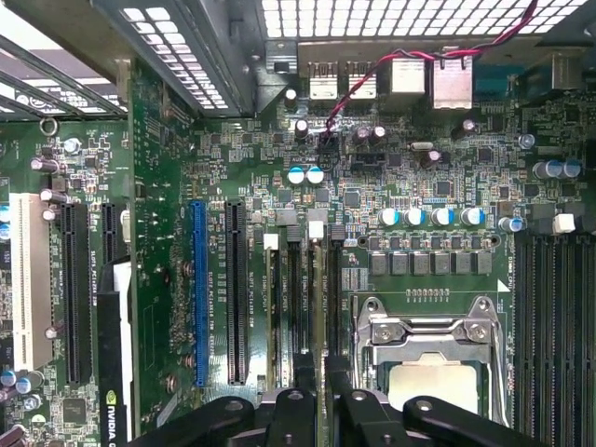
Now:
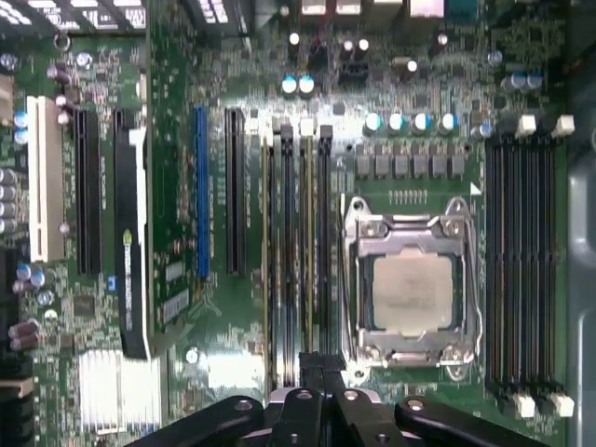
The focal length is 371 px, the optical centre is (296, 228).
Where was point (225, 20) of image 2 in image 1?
[224, 104]
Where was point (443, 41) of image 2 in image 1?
[469, 127]
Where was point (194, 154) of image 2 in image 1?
[190, 258]
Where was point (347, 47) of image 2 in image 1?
[361, 135]
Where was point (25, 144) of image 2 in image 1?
[8, 241]
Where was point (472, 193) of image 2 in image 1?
[499, 290]
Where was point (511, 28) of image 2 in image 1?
[545, 107]
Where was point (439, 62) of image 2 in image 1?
[463, 145]
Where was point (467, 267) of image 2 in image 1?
[493, 374]
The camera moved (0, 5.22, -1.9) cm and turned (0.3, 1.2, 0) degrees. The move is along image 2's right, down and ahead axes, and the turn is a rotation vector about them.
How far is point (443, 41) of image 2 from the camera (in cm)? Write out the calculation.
Match in image 1: (469, 127)
Lens distortion: small
Corrected for the turn = (469, 127) rotated by (-0.3, -1.2, 0) degrees = (459, 130)
Disparity in y = 130 - 41 = 89 px
Pixels from centre = 130 - 228 = -98 px
Depth = (focal length * move down - pixels from centre * move ahead) / disparity = (371 * 5.22 - (-98) * (-1.9)) / 89 = (1936.62 - 186.2) / 89 = 1750.42 / 89 = 19.7 cm
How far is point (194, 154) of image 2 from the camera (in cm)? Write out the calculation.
Match in image 1: (190, 258)
Lens distortion: small
Corrected for the turn = (190, 258) rotated by (-0.3, -1.2, 0) degrees = (181, 260)
Disparity in y = 260 - 154 = 106 px
Pixels from centre = 260 - 228 = 32 px
Depth = (focal length * move down - pixels from centre * move ahead) / disparity = (371 * 5.22 - 32 * (-1.9)) / 106 = (1936.62 - (-60.8)) / 106 = 1997.42 / 106 = 18.8 cm
